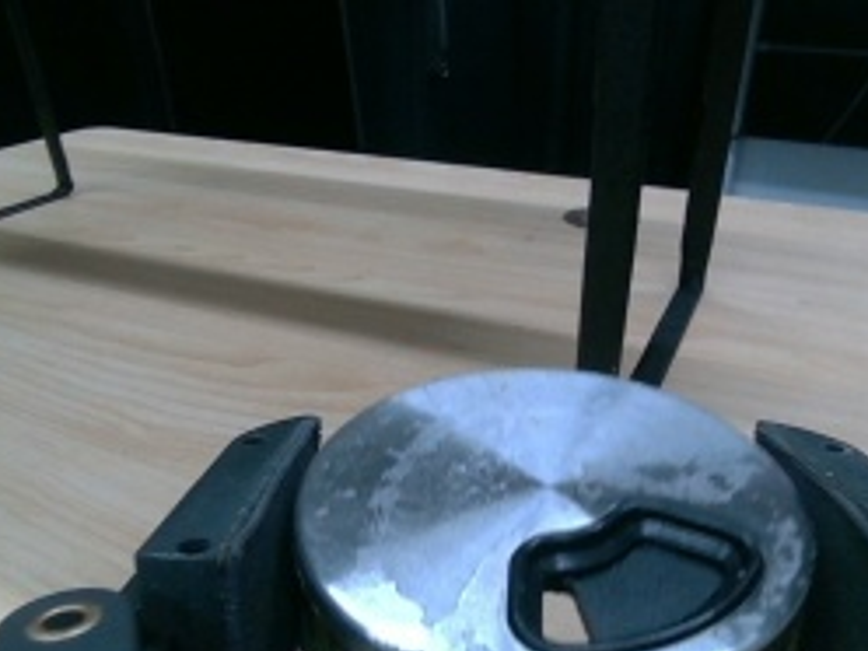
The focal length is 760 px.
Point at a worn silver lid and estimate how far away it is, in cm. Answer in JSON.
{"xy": [512, 484], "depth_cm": 8.3}
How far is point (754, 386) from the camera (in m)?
0.30
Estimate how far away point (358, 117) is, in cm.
149.0
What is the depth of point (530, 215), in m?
0.49
